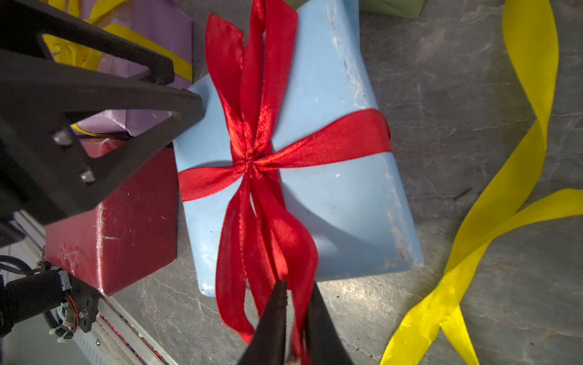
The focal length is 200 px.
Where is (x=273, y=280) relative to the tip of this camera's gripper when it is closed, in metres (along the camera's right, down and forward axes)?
(-0.009, -0.009, -0.006)

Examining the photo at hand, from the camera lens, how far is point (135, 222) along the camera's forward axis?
0.688ft

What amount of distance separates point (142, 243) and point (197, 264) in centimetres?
13.0

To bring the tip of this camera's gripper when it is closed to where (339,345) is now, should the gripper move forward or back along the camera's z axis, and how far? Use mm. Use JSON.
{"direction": "back", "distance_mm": 35}

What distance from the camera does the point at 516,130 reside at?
128mm

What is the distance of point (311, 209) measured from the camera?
0.10 metres

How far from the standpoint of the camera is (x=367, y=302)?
0.17 meters

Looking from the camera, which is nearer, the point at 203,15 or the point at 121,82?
the point at 121,82

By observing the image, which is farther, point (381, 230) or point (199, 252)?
point (199, 252)

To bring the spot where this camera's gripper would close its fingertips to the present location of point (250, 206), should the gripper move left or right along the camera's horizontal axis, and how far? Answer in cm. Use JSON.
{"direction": "left", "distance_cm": 2.1}

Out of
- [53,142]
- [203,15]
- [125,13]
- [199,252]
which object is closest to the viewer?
[53,142]

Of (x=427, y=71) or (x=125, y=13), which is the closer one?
(x=427, y=71)

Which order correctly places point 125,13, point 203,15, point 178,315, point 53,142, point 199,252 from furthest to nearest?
point 178,315 → point 203,15 → point 125,13 → point 199,252 → point 53,142

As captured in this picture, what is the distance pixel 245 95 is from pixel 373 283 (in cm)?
15.9

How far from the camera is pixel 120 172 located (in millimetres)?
106

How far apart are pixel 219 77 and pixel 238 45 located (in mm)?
18

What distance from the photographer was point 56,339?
398 mm

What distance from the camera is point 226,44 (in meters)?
0.10

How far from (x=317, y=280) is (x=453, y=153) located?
12.5 cm

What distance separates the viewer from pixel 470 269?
131 millimetres

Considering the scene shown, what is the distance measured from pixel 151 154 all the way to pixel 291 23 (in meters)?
0.10

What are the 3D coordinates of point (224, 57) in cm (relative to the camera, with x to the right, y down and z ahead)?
(-3.5, -5.7, 10.3)

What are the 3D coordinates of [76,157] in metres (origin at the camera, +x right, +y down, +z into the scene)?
(-0.090, -0.008, 0.085)

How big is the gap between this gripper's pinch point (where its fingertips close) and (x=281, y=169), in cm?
5.5

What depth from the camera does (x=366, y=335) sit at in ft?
0.54

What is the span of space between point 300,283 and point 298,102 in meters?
0.07

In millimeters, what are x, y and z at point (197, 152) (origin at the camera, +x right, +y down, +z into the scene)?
(-62, -15, 132)
